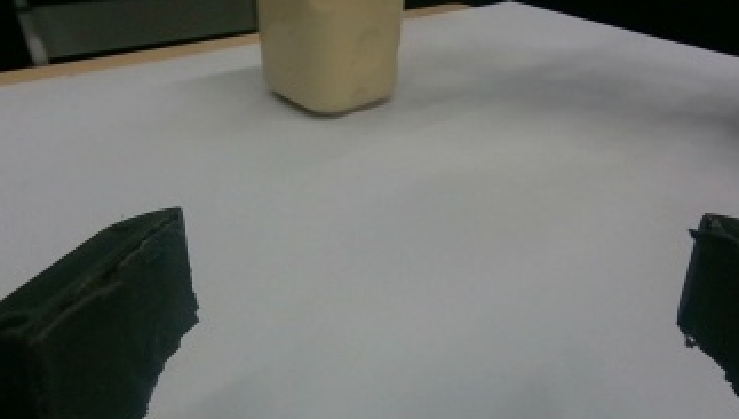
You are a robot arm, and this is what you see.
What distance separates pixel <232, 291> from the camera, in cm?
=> 21.2 centimetres.
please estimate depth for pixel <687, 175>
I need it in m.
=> Depth: 0.313 metres.
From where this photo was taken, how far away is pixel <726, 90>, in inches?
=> Approximately 17.8 inches.
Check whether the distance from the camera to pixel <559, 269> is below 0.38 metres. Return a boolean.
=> true
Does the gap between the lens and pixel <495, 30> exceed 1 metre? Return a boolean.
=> false
